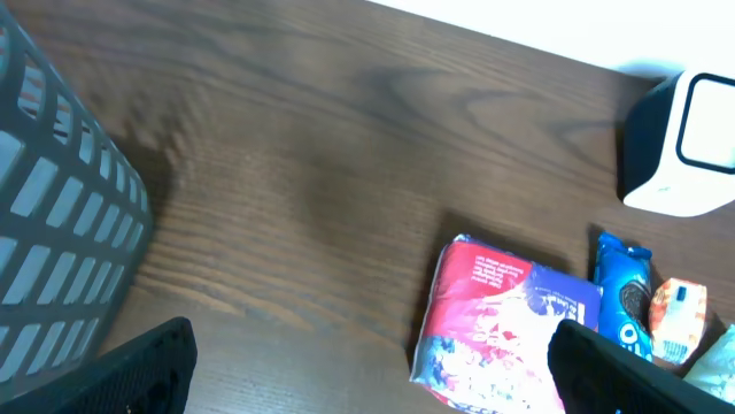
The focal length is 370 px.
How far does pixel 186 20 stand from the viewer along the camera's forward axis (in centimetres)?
38.1

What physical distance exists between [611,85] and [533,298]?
304 millimetres

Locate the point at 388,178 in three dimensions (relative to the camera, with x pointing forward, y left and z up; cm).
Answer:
(36.1, -1.7, 2.8)

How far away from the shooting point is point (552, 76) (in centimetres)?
42.4

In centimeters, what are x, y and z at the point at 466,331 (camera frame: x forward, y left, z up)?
(26.9, -7.0, -8.9)

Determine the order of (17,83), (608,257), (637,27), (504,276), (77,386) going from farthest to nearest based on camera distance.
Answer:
(637,27) → (608,257) → (504,276) → (17,83) → (77,386)

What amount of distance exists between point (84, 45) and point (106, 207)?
214 mm

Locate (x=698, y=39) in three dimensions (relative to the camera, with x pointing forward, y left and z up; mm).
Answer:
(372, -331, 169)

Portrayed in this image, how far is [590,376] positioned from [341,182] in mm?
291

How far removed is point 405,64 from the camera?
0.401 m

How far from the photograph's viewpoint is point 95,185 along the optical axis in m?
0.235

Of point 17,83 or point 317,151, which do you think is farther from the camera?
point 317,151

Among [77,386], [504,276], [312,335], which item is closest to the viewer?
[77,386]

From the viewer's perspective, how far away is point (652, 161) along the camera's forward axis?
1.134ft

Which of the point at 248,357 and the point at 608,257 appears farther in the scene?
the point at 608,257

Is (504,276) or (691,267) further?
(691,267)

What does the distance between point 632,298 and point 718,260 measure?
148 millimetres

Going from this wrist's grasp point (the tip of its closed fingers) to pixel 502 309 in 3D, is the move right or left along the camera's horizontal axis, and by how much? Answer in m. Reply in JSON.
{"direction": "right", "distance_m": 0.098}

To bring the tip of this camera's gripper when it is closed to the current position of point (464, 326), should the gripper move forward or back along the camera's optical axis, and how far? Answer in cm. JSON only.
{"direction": "forward", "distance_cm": 17.6}

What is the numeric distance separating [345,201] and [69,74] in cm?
28.6

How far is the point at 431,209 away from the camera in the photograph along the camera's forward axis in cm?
35.8

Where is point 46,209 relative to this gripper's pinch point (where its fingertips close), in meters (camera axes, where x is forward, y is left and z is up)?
(0.105, 0.175, 0.033)

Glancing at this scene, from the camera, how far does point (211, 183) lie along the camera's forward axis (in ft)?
1.103

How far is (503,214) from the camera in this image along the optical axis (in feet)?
1.204

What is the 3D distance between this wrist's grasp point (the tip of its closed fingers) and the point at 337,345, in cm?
23.3

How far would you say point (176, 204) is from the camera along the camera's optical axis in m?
0.326

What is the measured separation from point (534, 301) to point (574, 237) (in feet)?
0.421
